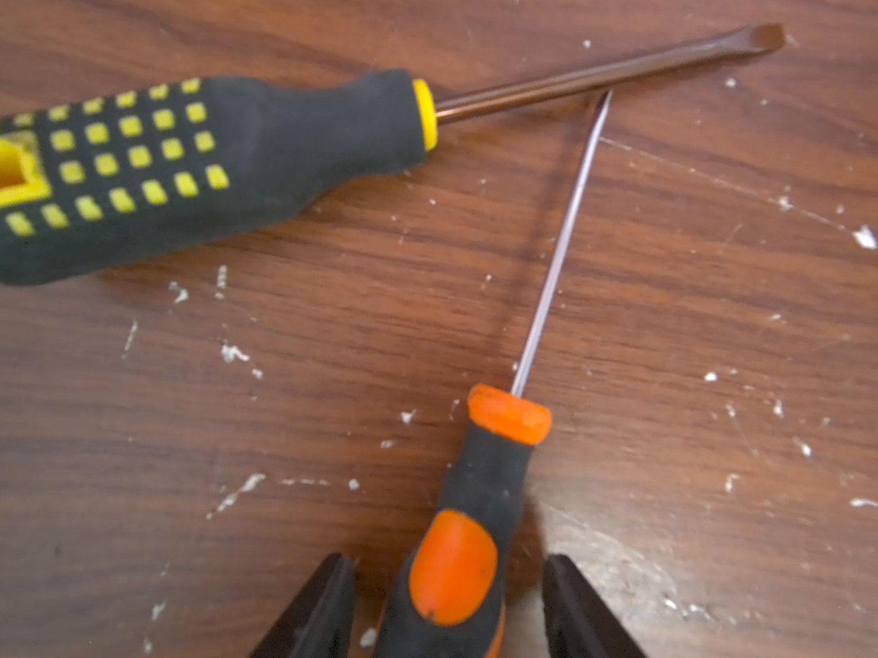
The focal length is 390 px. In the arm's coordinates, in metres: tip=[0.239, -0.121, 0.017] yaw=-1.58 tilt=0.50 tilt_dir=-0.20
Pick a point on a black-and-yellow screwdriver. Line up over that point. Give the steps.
Black-and-yellow screwdriver: pixel (159, 164)
Where the gripper would land: (443, 560)
Offset right in the picture ≈ -0.053 m
Offset up in the picture ≈ 0.080 m
Picture right, in the arm's axes = (cos(yaw), sin(yaw)) = (cos(-1.58), sin(-1.58)) = (-0.009, -1.000)
Picture up, in the arm's axes = (-sin(yaw), cos(yaw)) = (1.000, -0.009)
Move = offset right · picture right + offset up · picture up = -0.053 · (-0.009, -1.000) + 0.080 · (1.000, -0.009) = (0.080, 0.052) m
New position = tip + move = (0.239, -0.121) + (0.080, 0.052) = (0.319, -0.069) m
Length of the move = √(0.080² + 0.052²) = 0.095 m
Lined up before the move (within 0.02 m)? 0.095 ≥ 0.02, so no
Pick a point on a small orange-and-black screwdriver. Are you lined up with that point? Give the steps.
Small orange-and-black screwdriver: pixel (487, 481)
Where the gripper would land: (443, 560)
Offset right in the picture ≈ 0.008 m
Offset up in the picture ≈ 0.022 m
Picture right, in the arm's axes = (cos(yaw), sin(yaw)) = (cos(-1.58), sin(-1.58)) = (-0.009, -1.000)
Picture up, in the arm's axes = (-sin(yaw), cos(yaw)) = (1.000, -0.009)
Move = offset right · picture right + offset up · picture up = 0.008 · (-0.009, -1.000) + 0.022 · (1.000, -0.009) = (0.022, -0.008) m
New position = tip + move = (0.239, -0.121) + (0.022, -0.008) = (0.261, -0.129) m
Length of the move = √(0.022² + (-0.008)²) = 0.023 m
Lined up (within 0.02 m)? 0.023 ≥ 0.02, so no
